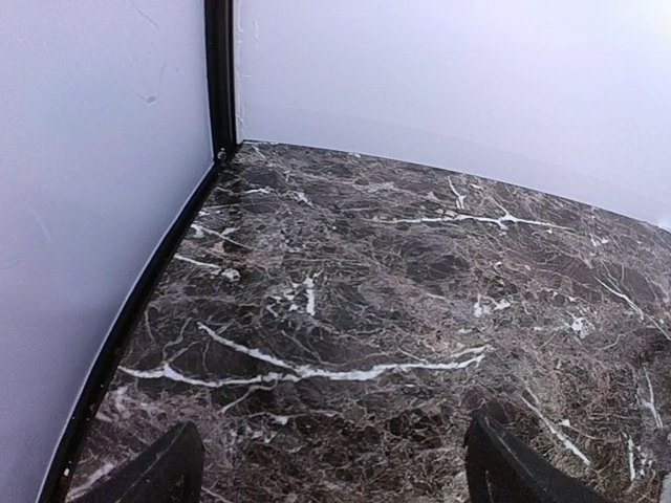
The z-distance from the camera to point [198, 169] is 0.457 meters.
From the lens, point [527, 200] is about 0.439 meters away.
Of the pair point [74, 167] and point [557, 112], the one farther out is point [557, 112].
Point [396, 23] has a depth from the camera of 0.373 meters.
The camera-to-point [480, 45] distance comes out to 0.372 meters.
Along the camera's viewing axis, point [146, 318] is 0.261 meters out.
